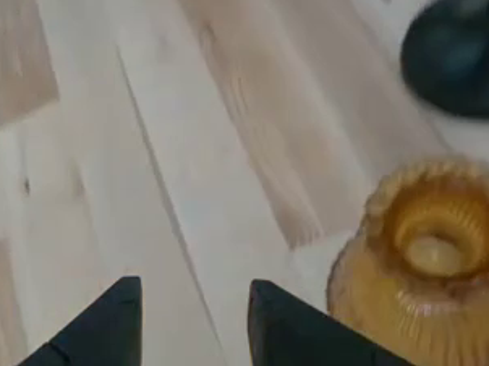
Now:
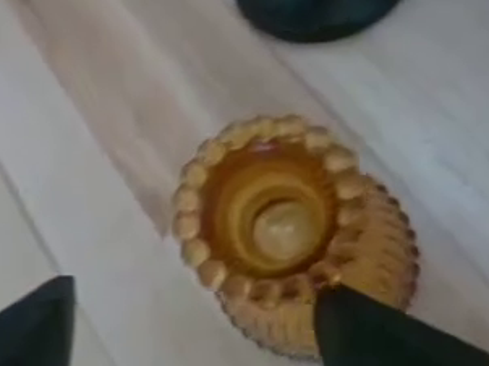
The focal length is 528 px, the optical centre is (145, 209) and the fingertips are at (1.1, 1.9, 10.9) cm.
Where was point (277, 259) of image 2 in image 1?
[424, 270]
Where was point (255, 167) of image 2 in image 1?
[431, 199]
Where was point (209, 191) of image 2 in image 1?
[396, 204]
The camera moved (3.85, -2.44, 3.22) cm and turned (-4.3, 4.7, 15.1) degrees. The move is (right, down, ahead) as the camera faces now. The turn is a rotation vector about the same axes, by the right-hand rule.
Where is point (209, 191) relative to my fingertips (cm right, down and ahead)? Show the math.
Match in image 1: (396, 204)
Lens distortion: small
Without the rotation = (396, 204) rotated by (4.3, -4.7, -15.1) degrees = (332, 107)
Parallax in x = 332 - 209 = 123 px
Pixels from centre = 332 - 145 = 187 px
Depth = (focal length * move right - pixels from centre * move ahead) / parallax = (528 * 3.85 - 187 * 3.22) / 123 = (2032.8 - 602.14) / 123 = 1430.66 / 123 = 11.6 cm
Right of the camera = (x - centre x) * depth / focal length = (209 - 145) * 11.6 / 528 = 1.4 cm
Down from the camera = (y - centre y) * depth / focal length = (191 - 209) * 11.6 / 528 = -0.4 cm
Offset = (right, down, depth) - fingertips = (1.4, -0.4, 11.6) - (1.1, 1.9, 10.9) = (0.3, -2.3, 0.7) cm
Between the fingers? no
